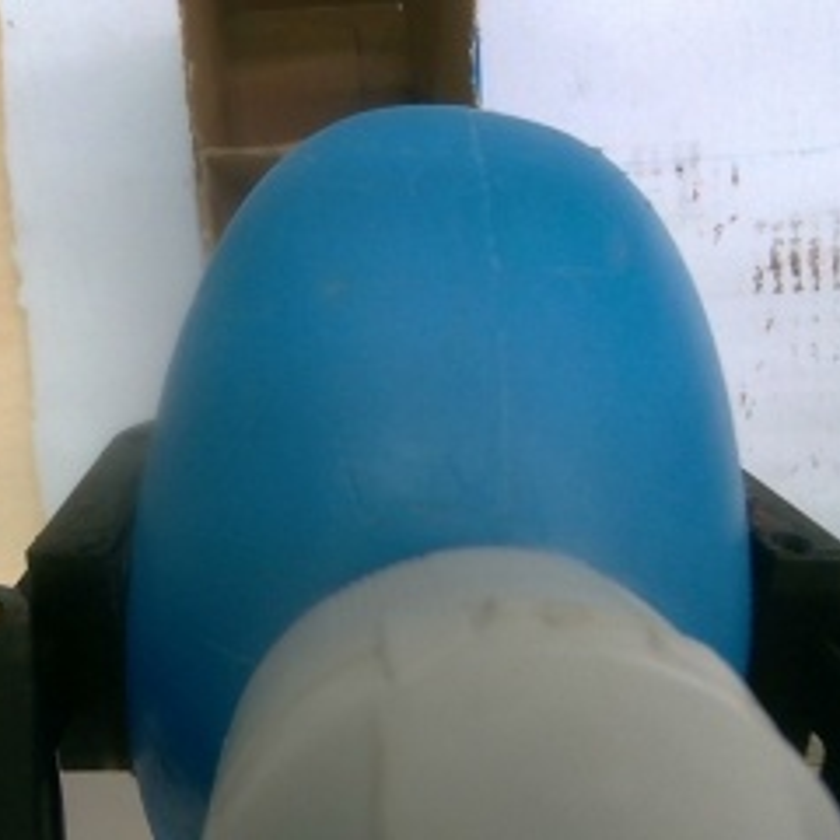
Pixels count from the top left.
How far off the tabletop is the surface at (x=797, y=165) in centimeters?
0.0

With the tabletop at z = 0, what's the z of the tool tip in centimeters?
32.5

